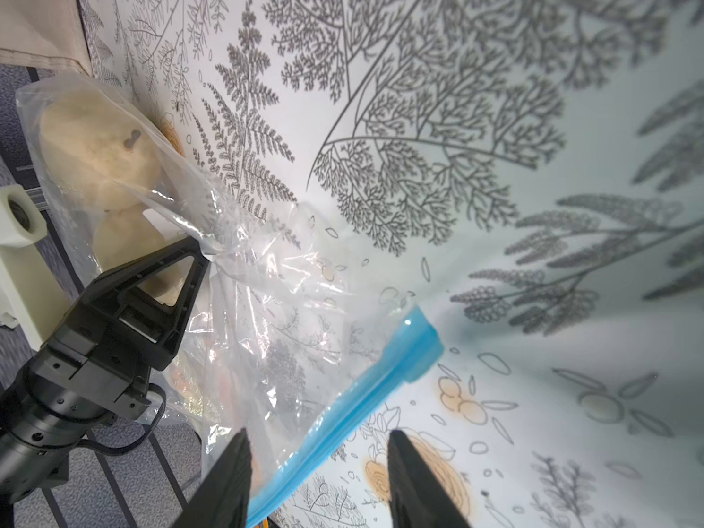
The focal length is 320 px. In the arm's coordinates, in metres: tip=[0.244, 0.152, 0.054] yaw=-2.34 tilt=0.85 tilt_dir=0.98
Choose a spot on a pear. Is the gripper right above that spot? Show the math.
Pear: at (91, 144)
Spot straight below the gripper: (405, 366)
Offset right in the picture ≈ -0.215 m
Offset up in the picture ≈ 0.041 m
Picture right, in the arm's axes = (cos(yaw), sin(yaw)) = (cos(-2.34), sin(-2.34)) = (-0.696, -0.718)
Picture up, in the arm's axes = (-sin(yaw), cos(yaw)) = (0.718, -0.696)
Move = offset right * picture right + offset up * picture up = -0.215 * (-0.696, -0.718) + 0.041 * (0.718, -0.696) = (0.179, 0.126) m
Goal = tip + move = (0.244, 0.152) + (0.179, 0.126) = (0.423, 0.278) m
Length of the move = sqrt(0.179^2 + 0.126^2) = 0.219 m
Lined up (within 0.02 m)? 0.219 >= 0.02, so no
